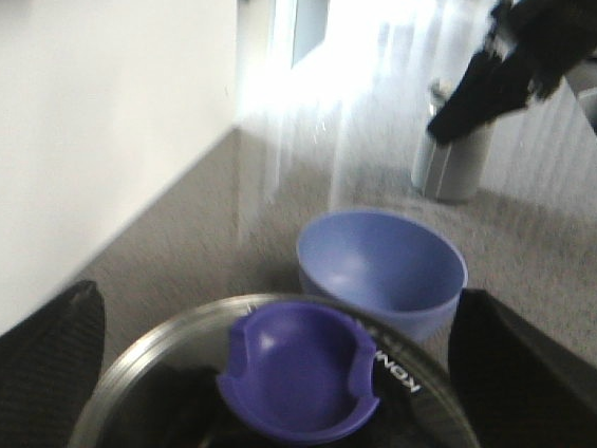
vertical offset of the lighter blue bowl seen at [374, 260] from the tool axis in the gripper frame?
0.197 m down.
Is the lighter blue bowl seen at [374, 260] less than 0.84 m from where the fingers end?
Yep.
